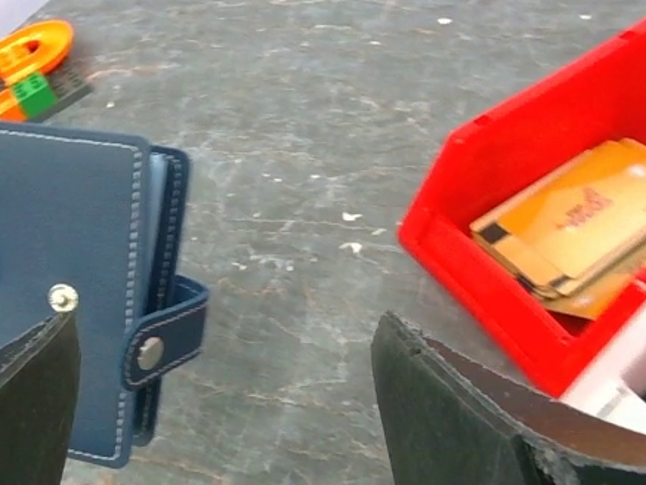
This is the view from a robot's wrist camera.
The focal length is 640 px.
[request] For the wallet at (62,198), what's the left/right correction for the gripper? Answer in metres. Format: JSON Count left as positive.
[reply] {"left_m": 0.050}
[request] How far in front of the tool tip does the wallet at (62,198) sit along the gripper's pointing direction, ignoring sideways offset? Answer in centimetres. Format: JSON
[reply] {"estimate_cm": 5.3}
